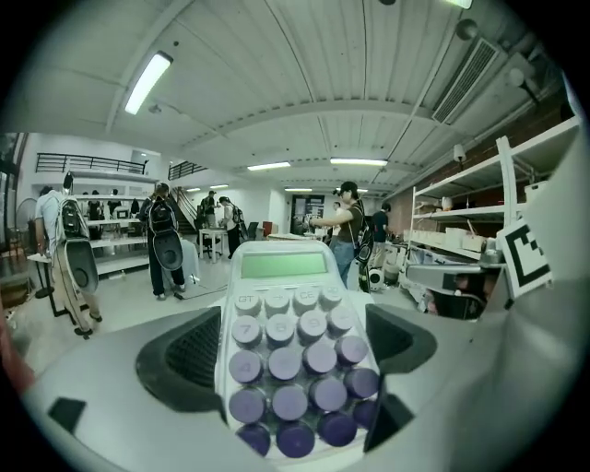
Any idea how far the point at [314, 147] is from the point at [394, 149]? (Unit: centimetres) 183.4 centimetres
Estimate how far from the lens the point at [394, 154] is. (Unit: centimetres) 258.5 centimetres
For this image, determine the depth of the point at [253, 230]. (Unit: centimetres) 507.4 centimetres
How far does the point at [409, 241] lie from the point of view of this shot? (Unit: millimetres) 2241 millimetres
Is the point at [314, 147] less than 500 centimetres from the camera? yes
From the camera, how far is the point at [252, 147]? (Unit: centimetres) 308.8 centimetres
